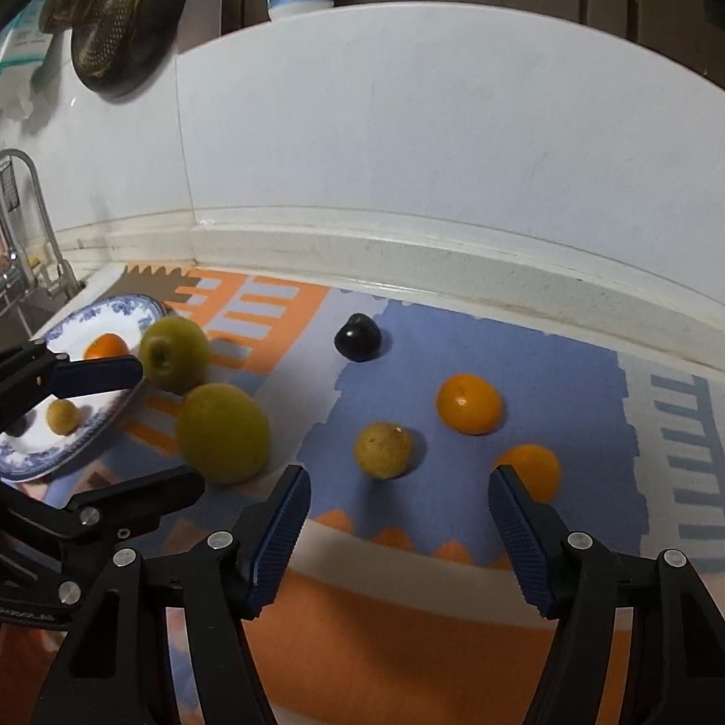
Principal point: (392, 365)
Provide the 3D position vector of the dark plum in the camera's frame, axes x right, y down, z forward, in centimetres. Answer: (-2.5, -2.4, 21.5)
